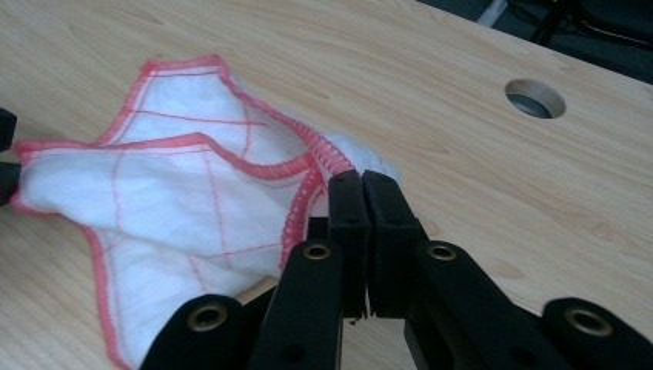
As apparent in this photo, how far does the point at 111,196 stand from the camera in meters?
0.180

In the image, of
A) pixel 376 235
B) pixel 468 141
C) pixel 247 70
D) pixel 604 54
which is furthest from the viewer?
pixel 604 54

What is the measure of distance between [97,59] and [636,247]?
15.89 inches

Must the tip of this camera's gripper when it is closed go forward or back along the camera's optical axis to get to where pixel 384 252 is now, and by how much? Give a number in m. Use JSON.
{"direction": "back", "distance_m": 0.035}

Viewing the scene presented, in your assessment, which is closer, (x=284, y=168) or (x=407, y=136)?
(x=284, y=168)

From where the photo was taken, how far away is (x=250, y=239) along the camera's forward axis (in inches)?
6.89

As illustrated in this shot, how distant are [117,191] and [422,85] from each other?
232 millimetres

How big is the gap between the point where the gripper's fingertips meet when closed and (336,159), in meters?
0.046

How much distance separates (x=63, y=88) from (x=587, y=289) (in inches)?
14.54

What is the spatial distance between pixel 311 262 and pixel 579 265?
0.197 meters

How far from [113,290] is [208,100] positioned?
0.447 ft

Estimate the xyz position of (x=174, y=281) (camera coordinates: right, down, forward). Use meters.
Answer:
(-0.074, 0.048, 0.164)

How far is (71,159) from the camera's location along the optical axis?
0.632ft

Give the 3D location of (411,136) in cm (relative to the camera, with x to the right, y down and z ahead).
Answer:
(6.2, -3.5, 24.3)

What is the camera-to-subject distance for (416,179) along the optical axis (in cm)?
22.0

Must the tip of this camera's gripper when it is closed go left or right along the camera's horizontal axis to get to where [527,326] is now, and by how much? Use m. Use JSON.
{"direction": "right", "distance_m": 0.023}

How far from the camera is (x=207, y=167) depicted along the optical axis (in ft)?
0.668

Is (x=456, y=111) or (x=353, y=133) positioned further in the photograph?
(x=456, y=111)

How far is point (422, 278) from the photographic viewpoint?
0.068 meters

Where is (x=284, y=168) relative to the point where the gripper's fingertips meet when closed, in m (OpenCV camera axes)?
(-0.034, -0.016, 0.086)

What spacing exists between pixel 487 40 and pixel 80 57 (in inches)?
14.21

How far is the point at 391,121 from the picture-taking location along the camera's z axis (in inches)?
9.85

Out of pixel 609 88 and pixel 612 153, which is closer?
pixel 612 153

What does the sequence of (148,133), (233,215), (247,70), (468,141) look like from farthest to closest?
(247,70), (468,141), (148,133), (233,215)

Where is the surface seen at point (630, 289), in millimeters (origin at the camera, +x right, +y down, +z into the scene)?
(170, 58, 186)

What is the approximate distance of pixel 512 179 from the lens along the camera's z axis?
0.740 feet

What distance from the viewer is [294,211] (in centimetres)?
16.6
